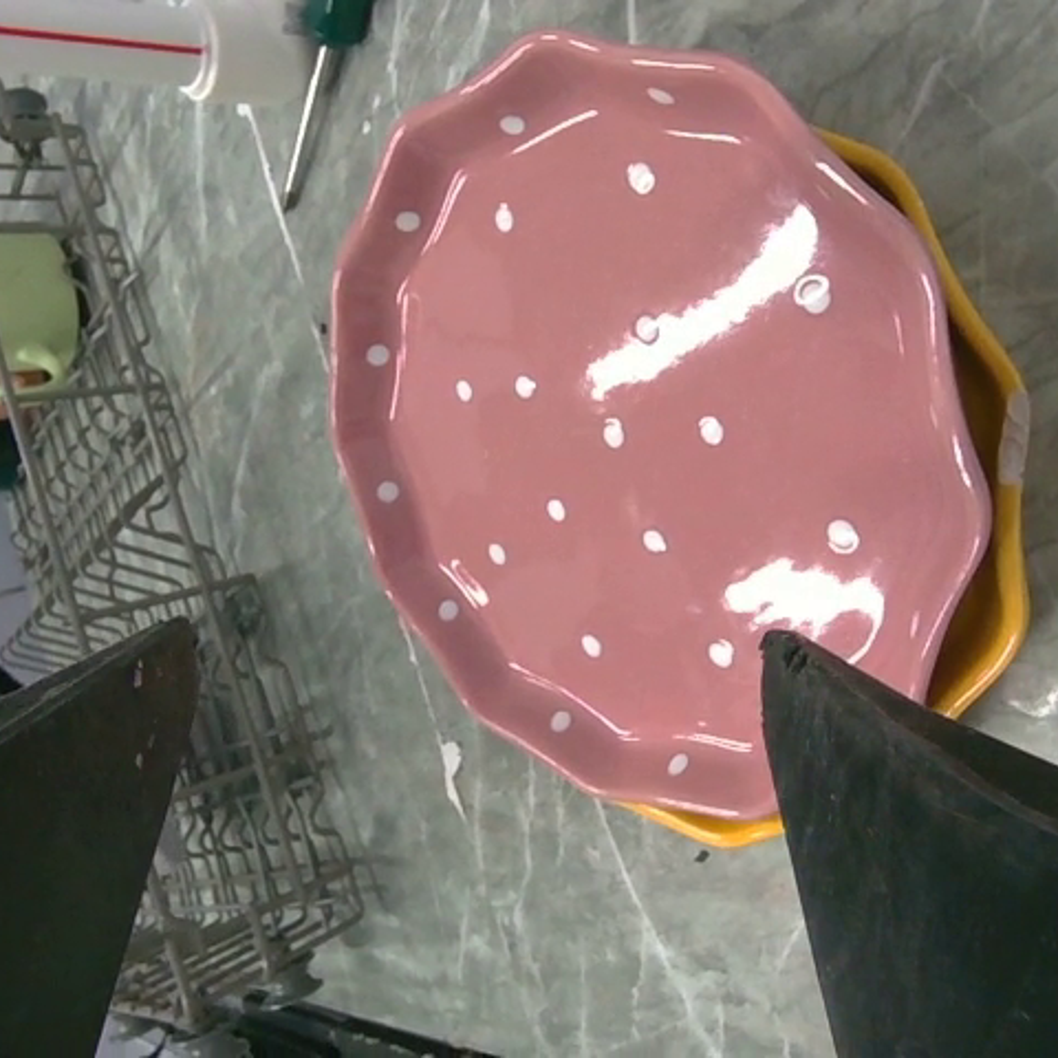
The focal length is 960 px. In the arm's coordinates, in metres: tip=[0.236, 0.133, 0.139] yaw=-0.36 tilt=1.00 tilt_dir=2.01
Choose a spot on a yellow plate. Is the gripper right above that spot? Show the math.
Yellow plate: at (988, 627)
Going straight down, the gripper lands at: (826, 534)
Gap right in the picture: about 0.037 m
Gap up in the picture: about -0.013 m
Picture right, in the arm's axes = (cos(yaw), sin(yaw)) = (cos(-0.36), sin(-0.36)) = (0.936, -0.352)
Picture up, in the arm's axes = (-sin(yaw), cos(yaw)) = (0.352, 0.936)
Move = gap right * picture right + gap up * picture up = 0.037 * (0.936, -0.352) + (-0.013) * (0.352, 0.936) = (0.030, -0.025) m
Target = tip + move = (0.236, 0.133) + (0.030, -0.025) = (0.266, 0.108) m
Length of the move = sqrt(0.030^2 + (-0.025)^2) = 0.039 m
Lined up (within 0.02 m)? 0.039 >= 0.02, so no
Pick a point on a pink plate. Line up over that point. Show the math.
Pink plate: at (657, 457)
Going straight down, the gripper lands at: (826, 534)
Gap right in the picture: about -0.044 m
Gap up in the picture: about 0.012 m
Picture right, in the arm's axes = (cos(yaw), sin(yaw)) = (cos(-0.36), sin(-0.36)) = (0.936, -0.352)
Picture up, in the arm's axes = (-sin(yaw), cos(yaw)) = (0.352, 0.936)
Move = gap right * picture right + gap up * picture up = -0.044 * (0.936, -0.352) + 0.012 * (0.352, 0.936) = (-0.037, 0.027) m
Target = tip + move = (0.236, 0.133) + (-0.037, 0.027) = (0.199, 0.160) m
Length of the move = sqrt((-0.037)^2 + 0.027^2) = 0.046 m
Lined up before the move (within 0.02 m)? 0.046 >= 0.02, so no
